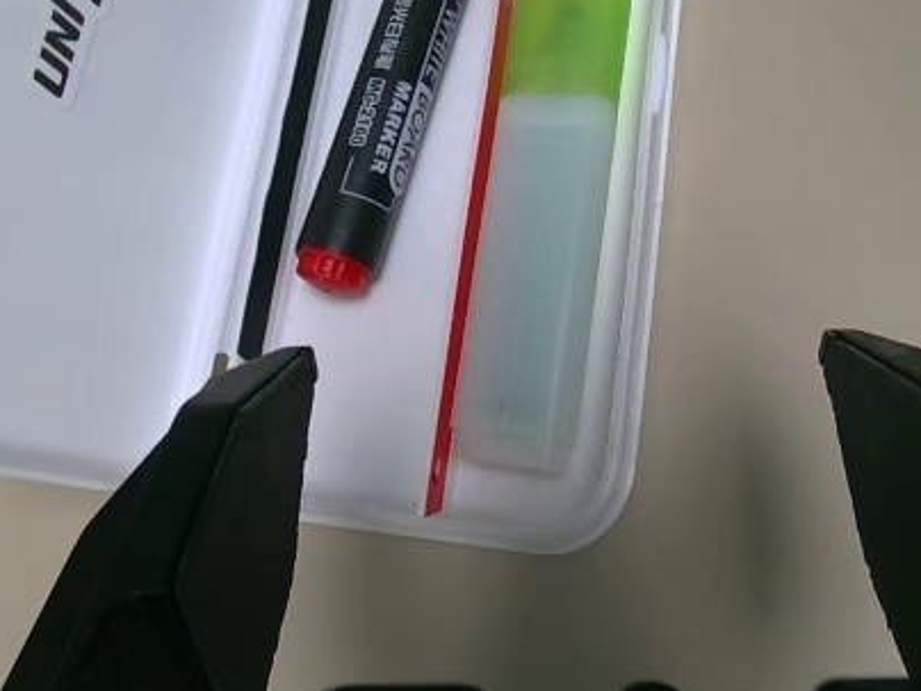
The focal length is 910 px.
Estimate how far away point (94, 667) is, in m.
0.072
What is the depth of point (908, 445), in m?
0.098
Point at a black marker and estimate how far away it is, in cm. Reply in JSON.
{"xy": [390, 106], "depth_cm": 20.0}
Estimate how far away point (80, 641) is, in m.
0.072
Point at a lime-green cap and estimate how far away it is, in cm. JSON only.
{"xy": [573, 3], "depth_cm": 20.0}
